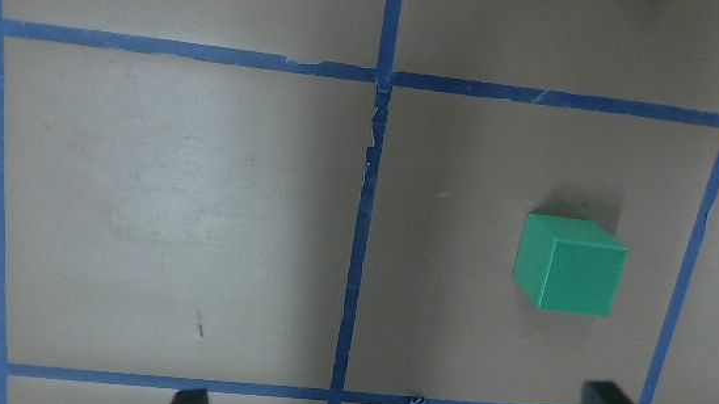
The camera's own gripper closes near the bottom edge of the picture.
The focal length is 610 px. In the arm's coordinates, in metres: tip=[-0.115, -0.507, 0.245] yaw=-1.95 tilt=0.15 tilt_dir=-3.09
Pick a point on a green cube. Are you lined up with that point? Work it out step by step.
Green cube: pixel (568, 269)
Spot straight below the gripper: (340, 174)
Offset right in the image ≈ 0.139 m
Offset up in the image ≈ -0.054 m
Image right, in the arm's axes = (cos(yaw), sin(yaw)) = (cos(-1.95), sin(-1.95)) = (-0.370, -0.929)
Image up, in the arm's axes = (-sin(yaw), cos(yaw)) = (0.929, -0.370)
Move = offset right × image right + offset up × image up = 0.139 × (-0.370, -0.929) + (-0.054) × (0.929, -0.370) = (-0.102, -0.109) m
New position = tip + move = (-0.115, -0.507) + (-0.102, -0.109) = (-0.217, -0.616) m
Distance to move = √((-0.102)² + (-0.109)²) = 0.149 m
Lined up (within 0.02 m)? 0.149 ≥ 0.02, so no
